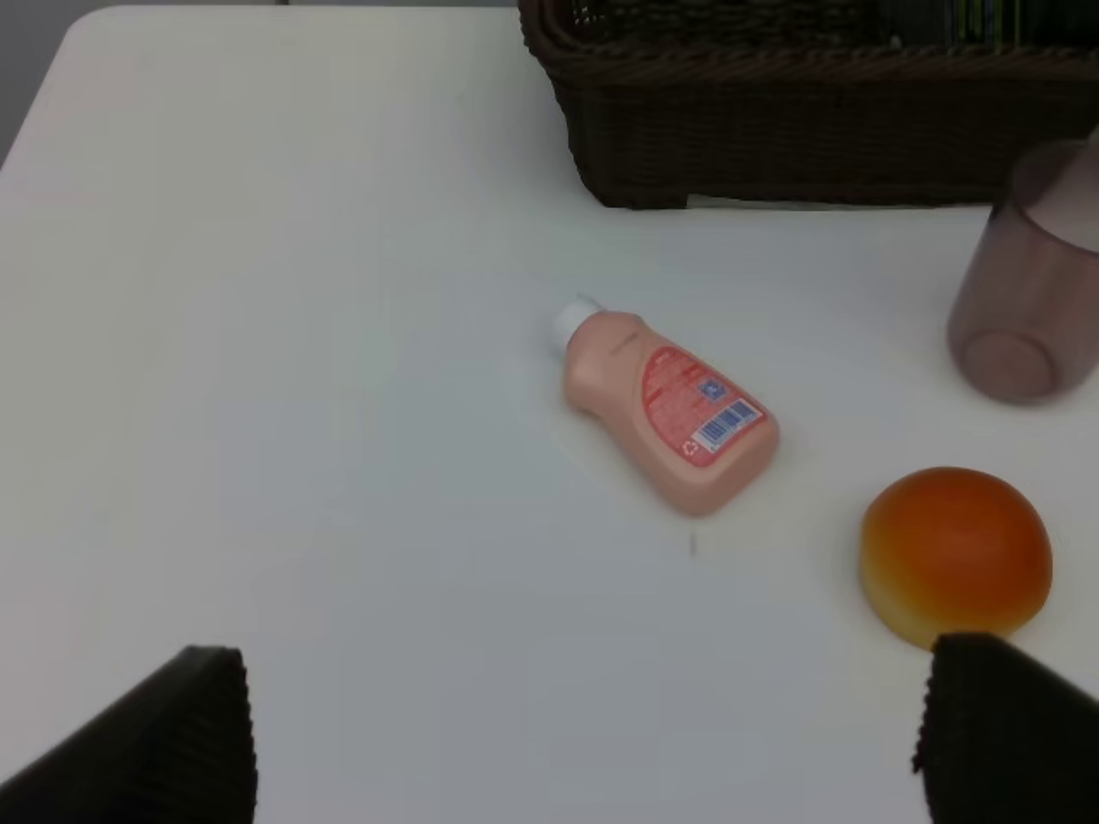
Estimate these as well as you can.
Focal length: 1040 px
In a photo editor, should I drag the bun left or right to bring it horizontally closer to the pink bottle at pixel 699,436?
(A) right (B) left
B

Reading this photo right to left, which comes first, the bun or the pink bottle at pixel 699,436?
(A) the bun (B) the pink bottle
A

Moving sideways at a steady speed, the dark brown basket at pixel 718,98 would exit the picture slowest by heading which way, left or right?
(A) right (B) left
B

